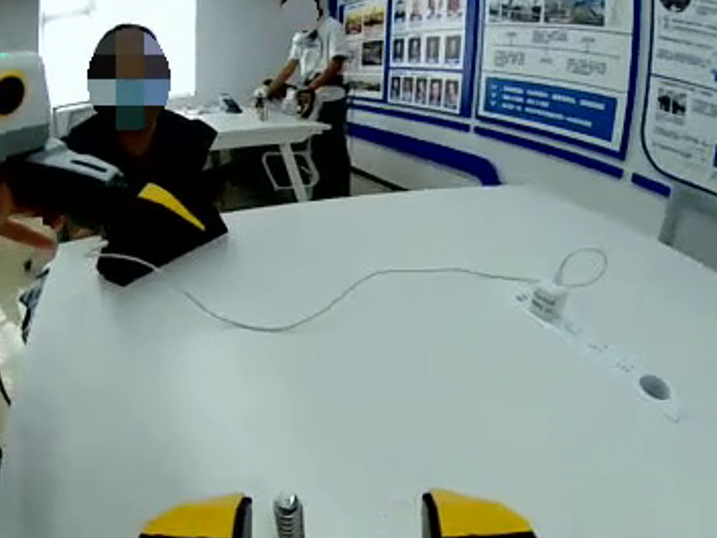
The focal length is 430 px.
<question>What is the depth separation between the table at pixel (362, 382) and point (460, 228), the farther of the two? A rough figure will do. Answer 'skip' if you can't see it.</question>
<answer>40 cm</answer>
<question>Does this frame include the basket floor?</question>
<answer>nope</answer>
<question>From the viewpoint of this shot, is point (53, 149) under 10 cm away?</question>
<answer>nope</answer>
